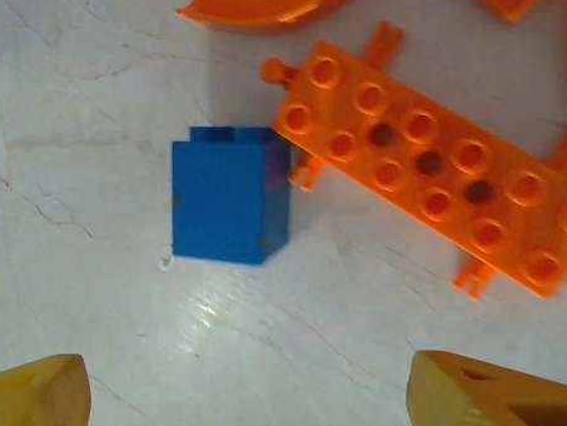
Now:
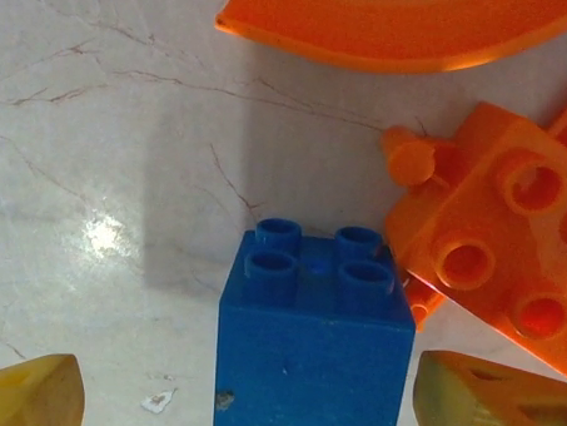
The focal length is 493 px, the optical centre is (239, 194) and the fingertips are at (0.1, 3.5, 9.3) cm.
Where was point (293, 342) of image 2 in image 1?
[207, 161]
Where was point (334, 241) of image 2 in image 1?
[247, 129]
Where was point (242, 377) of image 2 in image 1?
[184, 186]
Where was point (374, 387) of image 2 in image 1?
[248, 184]
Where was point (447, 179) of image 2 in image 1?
[291, 79]
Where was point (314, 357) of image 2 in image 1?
[218, 169]
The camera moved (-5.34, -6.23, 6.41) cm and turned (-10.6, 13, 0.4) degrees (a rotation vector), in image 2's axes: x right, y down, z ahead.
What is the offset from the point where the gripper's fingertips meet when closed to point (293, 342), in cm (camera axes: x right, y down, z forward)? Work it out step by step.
Match in image 1: (207, 161)
Lens distortion: small
Corrected for the turn = (207, 161) rotated by (10.6, -13, -0.4) degrees = (87, 64)
Disparity in y = 64 - 342 = -278 px
Pixels from centre = 64 - 194 = -130 px
Depth = (focal length * move down - pixels from centre * move ahead) / disparity = (493 * (-6.23) - (-130) * 6.41) / (-278) = (-3071.39 - (-833.3)) / (-278) = -2238.09 / (-278) = 8.1 cm
Right of the camera = (x - centre x) * depth / focal length = (293 - 239) * 8.1 / 493 = 0.9 cm
Down from the camera = (y - centre y) * depth / focal length = (342 - 194) * 8.1 / 493 = 2.4 cm
Offset = (right, down, depth) - fingertips = (0.9, 2.4, 8.1) - (0.1, 3.5, 9.3) = (0.8, -1.1, -1.2) cm
If I closed now, would that point be between the fingertips? maybe
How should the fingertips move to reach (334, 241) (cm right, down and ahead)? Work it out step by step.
Match in image 1: (247, 129)
Lens distortion: small
Corrected for the turn = (247, 129) rotated by (10.6, -13, -0.4) degrees = (130, 30)
Disparity in y = 30 - 241 = -211 px
Pixels from centre = 30 - 194 = -164 px
Depth = (focal length * move down - pixels from centre * move ahead) / disparity = (493 * (-6.23) - (-164) * 6.41) / (-211) = (-3071.39 - (-1051.24)) / (-211) = -2020.15 / (-211) = 9.6 cm
Right of the camera = (x - centre x) * depth / focal length = (334 - 239) * 9.6 / 493 = 1.8 cm
Down from the camera = (y - centre y) * depth / focal length = (241 - 194) * 9.6 / 493 = 0.9 cm
Offset = (right, down, depth) - fingertips = (1.8, 0.9, 9.6) - (0.1, 3.5, 9.3) = (1.7, -2.6, 0.3) cm
If I closed now, would that point be between the fingertips? no
